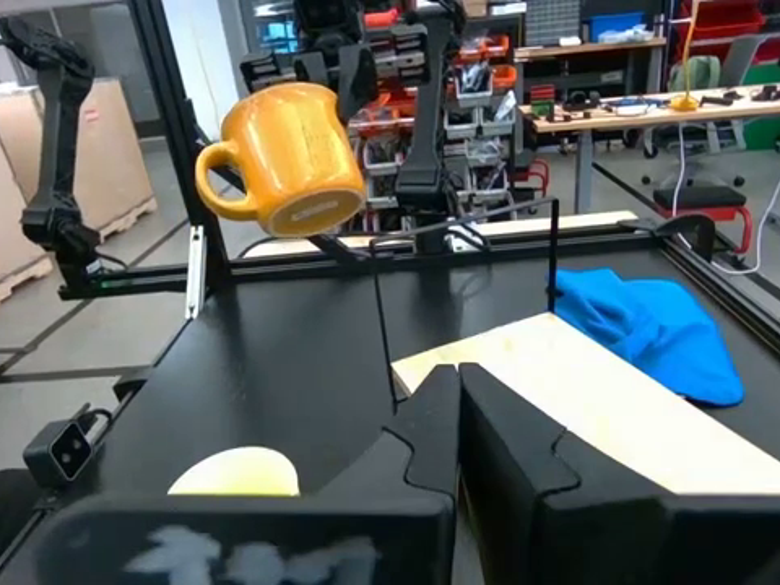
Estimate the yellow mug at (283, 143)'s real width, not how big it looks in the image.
The yellow mug at (283, 143): about 13.1 centimetres.
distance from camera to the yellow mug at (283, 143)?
Somewhere near 41.7 centimetres.
